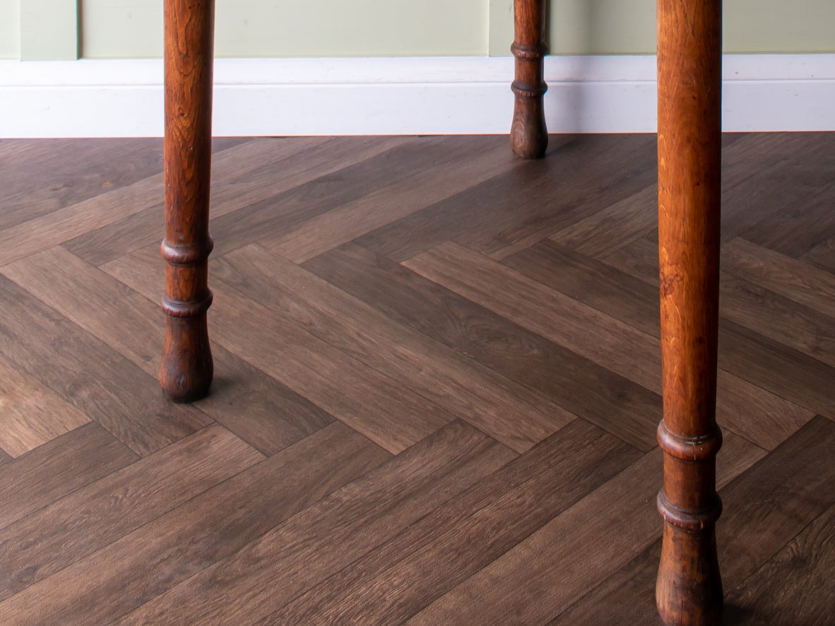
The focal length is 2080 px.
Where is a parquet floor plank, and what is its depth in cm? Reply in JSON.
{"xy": [395, 350], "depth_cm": 205.2}
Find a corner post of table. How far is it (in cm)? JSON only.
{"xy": [685, 93], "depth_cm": 157.0}
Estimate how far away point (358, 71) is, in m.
2.634
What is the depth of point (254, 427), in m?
1.911
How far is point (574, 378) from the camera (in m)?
1.997
